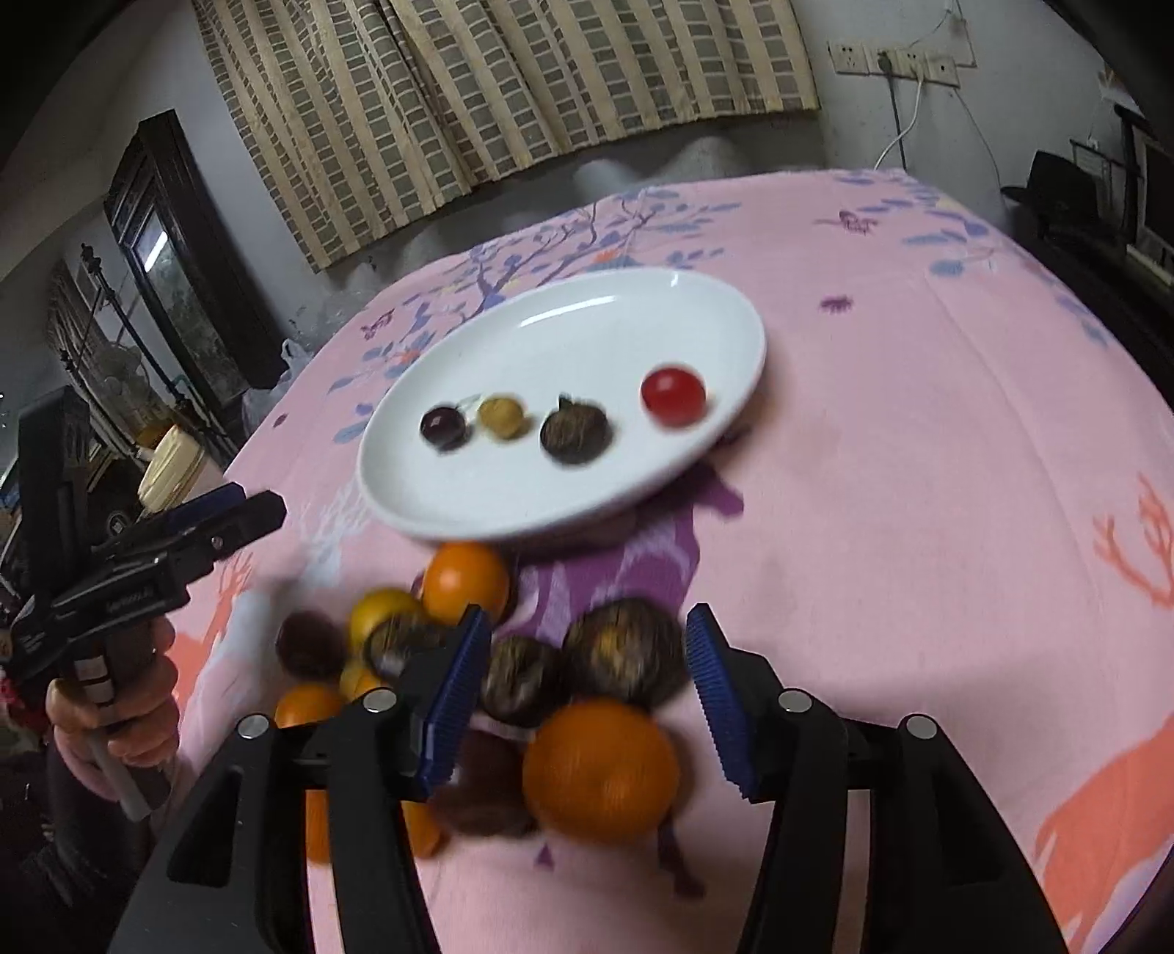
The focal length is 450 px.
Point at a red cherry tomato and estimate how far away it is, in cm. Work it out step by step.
Position in the image: (670, 392)
Edge pixels: (641, 396), (705, 396)
Apparent size = 705 − 641 = 64 px
Physical size ≈ 3.1 cm
Depth = focal length × physical size ÷ apparent size = 450 × 3.1 ÷ 64 = 21.8 cm
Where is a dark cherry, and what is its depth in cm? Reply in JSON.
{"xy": [446, 428], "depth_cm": 26.3}
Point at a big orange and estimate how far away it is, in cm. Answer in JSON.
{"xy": [601, 773], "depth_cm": 10.3}
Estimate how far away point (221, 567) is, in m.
0.327
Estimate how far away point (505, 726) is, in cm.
15.6
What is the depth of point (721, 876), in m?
0.096
